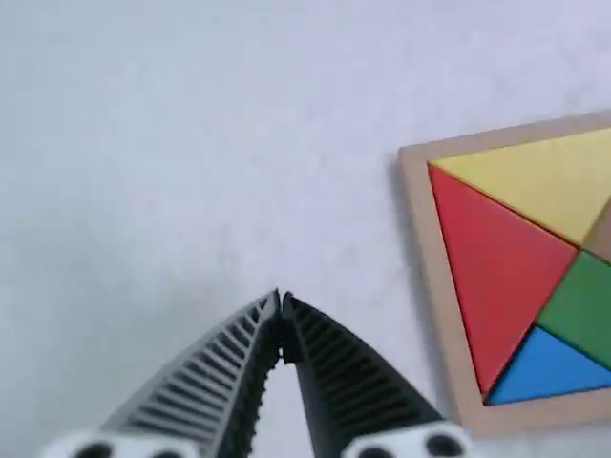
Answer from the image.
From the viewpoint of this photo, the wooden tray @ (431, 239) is 16.8 centimetres away.
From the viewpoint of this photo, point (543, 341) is 15.4 centimetres away.
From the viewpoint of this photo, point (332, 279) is 17.8 centimetres away.
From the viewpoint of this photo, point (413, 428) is 8.2 centimetres away.
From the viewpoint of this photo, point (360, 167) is 18.8 centimetres away.
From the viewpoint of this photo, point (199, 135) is 20.3 centimetres away.
